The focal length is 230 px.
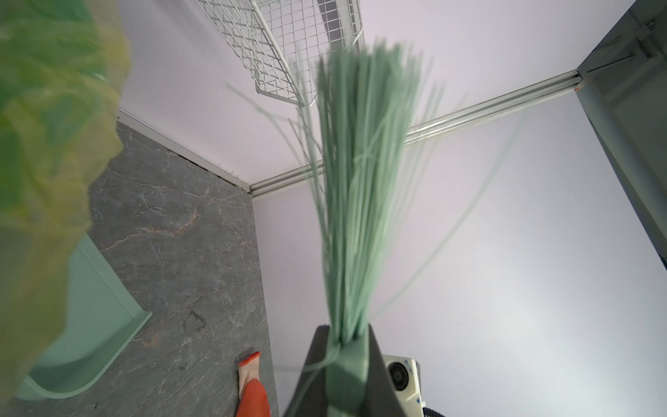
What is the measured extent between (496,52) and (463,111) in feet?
0.536

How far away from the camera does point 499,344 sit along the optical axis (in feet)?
1.796

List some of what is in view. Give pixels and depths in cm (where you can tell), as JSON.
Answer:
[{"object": "dark veined table", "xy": [181, 216], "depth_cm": 43.0}, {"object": "orange glove", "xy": [253, 390], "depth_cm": 45.9}, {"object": "mint brush", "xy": [360, 198]}]

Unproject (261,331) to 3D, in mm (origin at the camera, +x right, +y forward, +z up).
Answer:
(-185, 570, -286)

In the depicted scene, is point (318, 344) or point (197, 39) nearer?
point (318, 344)

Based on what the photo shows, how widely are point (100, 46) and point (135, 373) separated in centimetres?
37.0

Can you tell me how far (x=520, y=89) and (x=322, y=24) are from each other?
0.592m

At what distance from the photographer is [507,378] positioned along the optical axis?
53.1 cm

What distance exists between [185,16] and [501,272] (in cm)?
76.0

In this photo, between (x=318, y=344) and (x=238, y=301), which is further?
(x=238, y=301)

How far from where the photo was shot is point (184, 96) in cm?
40.0

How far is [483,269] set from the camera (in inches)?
22.99

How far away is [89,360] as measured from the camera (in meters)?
0.255

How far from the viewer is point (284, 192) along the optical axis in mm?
747

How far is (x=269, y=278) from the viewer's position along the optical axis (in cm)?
68.3

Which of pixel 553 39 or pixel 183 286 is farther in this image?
pixel 553 39

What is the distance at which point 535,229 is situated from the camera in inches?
22.68

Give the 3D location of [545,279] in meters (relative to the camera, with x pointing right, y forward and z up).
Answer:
(0.489, 0.552, -0.164)
